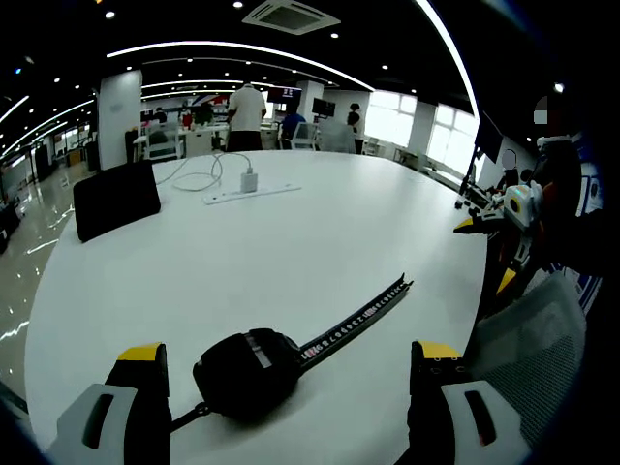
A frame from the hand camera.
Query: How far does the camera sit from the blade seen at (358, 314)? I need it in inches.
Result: Depth: 9.8 inches.
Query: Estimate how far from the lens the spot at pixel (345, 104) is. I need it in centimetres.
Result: Roughly 551.0 centimetres.
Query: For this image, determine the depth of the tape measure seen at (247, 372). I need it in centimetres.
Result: Close to 10.7 centimetres.
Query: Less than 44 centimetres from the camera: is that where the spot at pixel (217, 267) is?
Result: yes
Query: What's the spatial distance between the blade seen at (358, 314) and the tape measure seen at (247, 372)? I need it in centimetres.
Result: 17.9 centimetres or so.
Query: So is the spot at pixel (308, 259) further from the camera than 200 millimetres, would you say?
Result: yes
